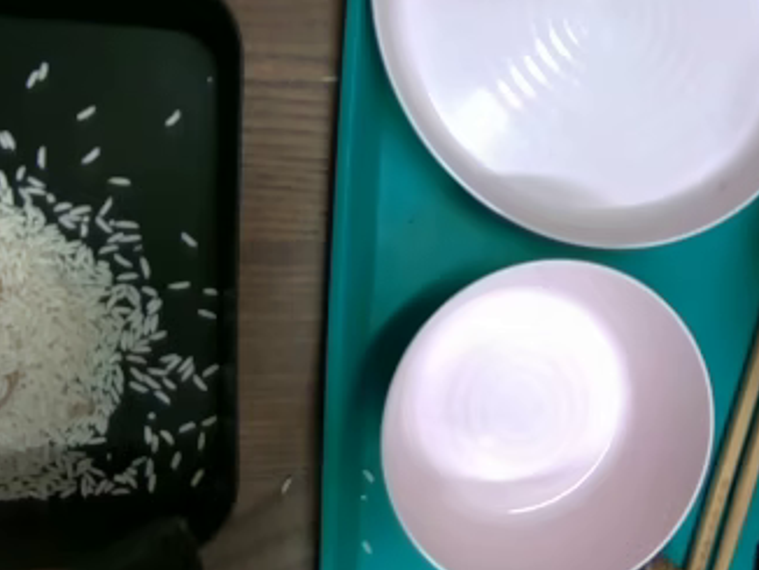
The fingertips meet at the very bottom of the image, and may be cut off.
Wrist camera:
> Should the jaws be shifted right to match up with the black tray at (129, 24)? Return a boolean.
false
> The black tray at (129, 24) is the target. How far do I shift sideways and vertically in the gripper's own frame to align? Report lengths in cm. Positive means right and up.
-12.0, 4.1
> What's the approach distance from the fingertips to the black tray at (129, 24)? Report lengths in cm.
20.1
